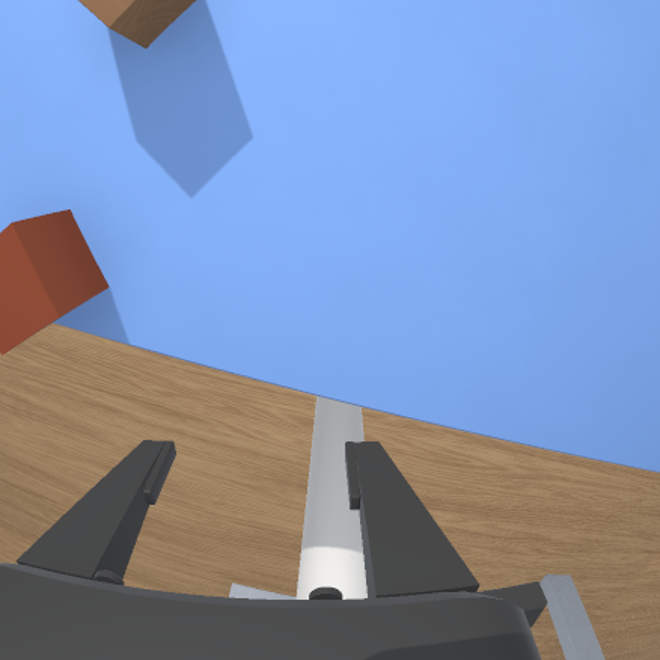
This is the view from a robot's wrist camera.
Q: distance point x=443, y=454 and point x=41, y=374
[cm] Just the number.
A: 132.1
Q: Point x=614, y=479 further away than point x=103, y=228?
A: Yes.
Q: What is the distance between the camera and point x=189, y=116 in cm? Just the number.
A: 17.4
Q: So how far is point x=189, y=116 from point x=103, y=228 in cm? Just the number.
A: 7.1
